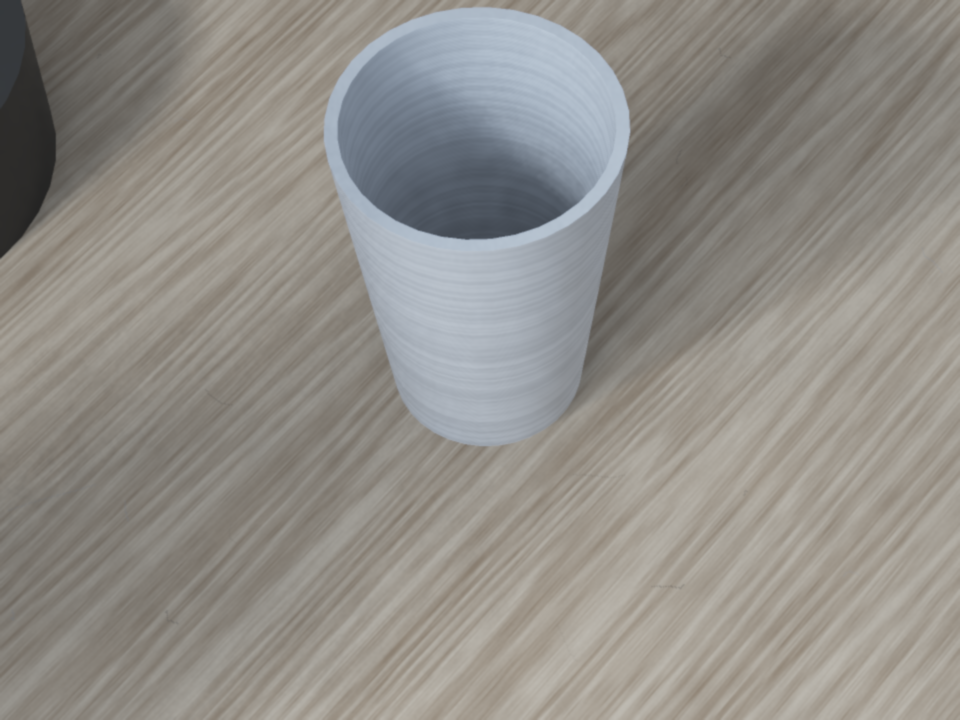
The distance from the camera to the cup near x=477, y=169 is 25.3in.
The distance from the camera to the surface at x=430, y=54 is 24.0in.
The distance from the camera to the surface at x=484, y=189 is 25.5in.
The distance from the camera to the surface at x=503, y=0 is 28.9in.
